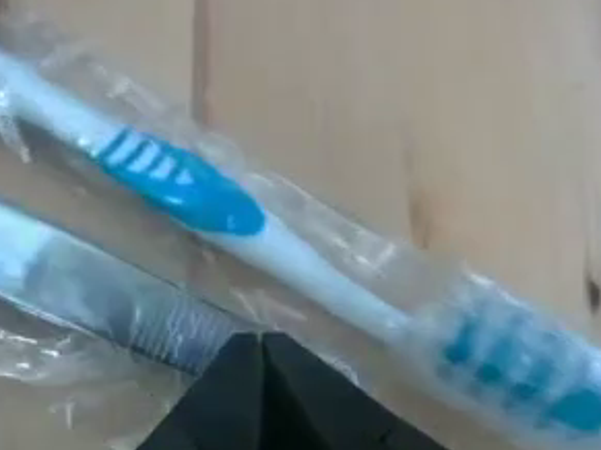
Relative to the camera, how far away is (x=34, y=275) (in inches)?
4.50

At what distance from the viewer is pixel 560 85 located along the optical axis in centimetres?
15.5

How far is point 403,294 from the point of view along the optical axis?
0.416 feet

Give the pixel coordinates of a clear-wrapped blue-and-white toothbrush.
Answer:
[252,240]

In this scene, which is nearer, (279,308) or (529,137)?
(279,308)

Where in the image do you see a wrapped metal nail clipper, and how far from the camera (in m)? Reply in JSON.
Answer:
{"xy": [75, 290], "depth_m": 0.115}

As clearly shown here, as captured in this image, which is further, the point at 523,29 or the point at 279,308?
the point at 523,29

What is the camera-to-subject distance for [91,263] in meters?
0.117

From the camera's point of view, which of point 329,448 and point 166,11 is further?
point 166,11

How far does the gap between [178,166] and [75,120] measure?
23mm

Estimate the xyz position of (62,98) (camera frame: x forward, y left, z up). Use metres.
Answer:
(0.129, 0.048, 0.026)

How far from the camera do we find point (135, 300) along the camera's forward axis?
0.117 m

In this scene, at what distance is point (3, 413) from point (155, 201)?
0.047 meters

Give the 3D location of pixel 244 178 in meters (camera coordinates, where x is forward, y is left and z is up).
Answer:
(0.134, 0.012, 0.009)

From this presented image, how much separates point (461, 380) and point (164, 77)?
0.085 metres

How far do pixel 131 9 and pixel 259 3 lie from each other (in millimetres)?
29

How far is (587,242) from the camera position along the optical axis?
13.9 centimetres

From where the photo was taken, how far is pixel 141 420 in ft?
0.372

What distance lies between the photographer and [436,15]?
0.159m
